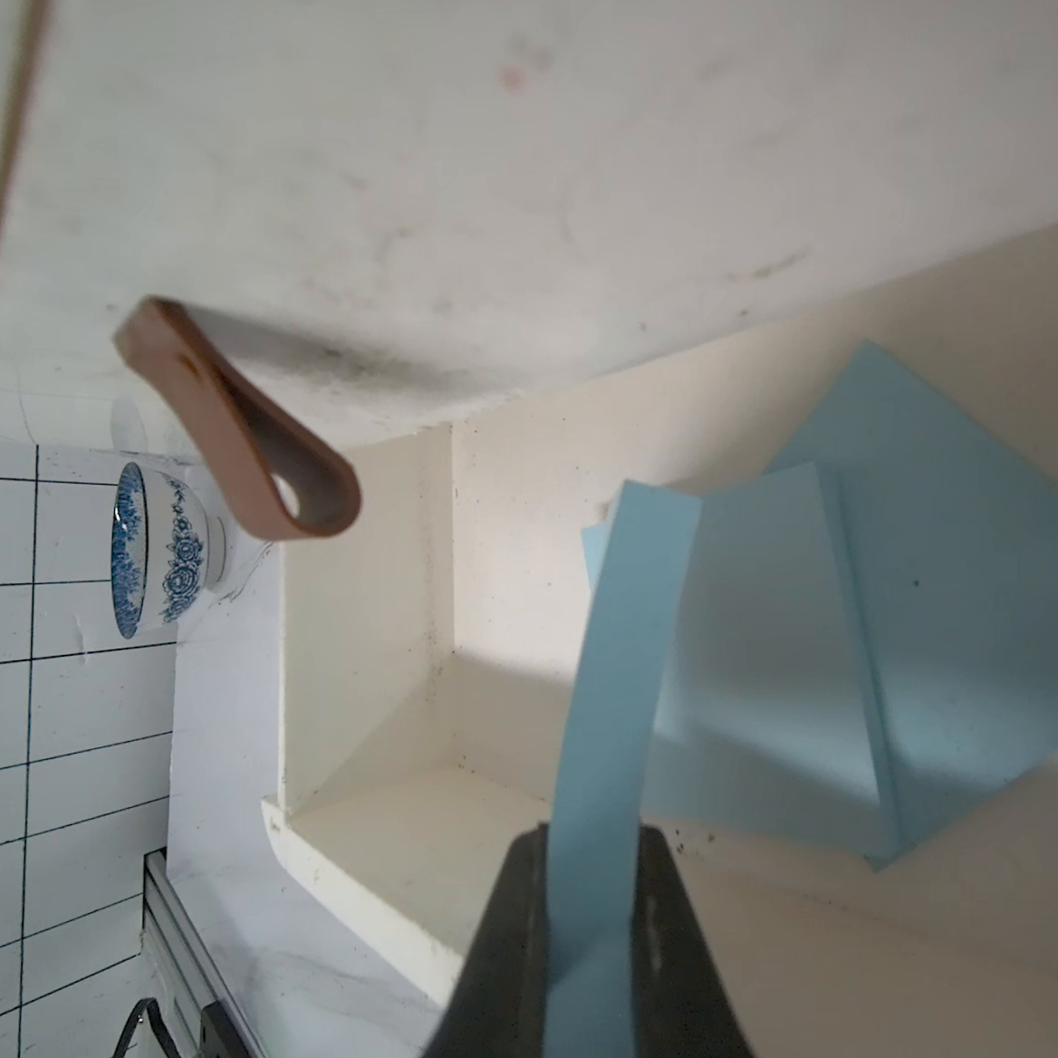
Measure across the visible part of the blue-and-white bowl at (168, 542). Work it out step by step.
Actual span ≈ 9.7 cm
Edges: (168, 476), (168, 622)
Span in the image = 622 - 476 = 146 px
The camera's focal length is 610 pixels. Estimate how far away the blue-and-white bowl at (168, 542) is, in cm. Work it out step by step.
Distance = focal length × actual span / span in the image = 610 × 9.7 / 146 = 40.5 cm
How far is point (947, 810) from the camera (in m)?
0.124
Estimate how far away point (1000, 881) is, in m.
0.125
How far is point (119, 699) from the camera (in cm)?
58.6
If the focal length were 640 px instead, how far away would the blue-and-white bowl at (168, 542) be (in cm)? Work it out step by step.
Distance = focal length × actual span / span in the image = 640 × 9.7 / 146 = 42.5 cm
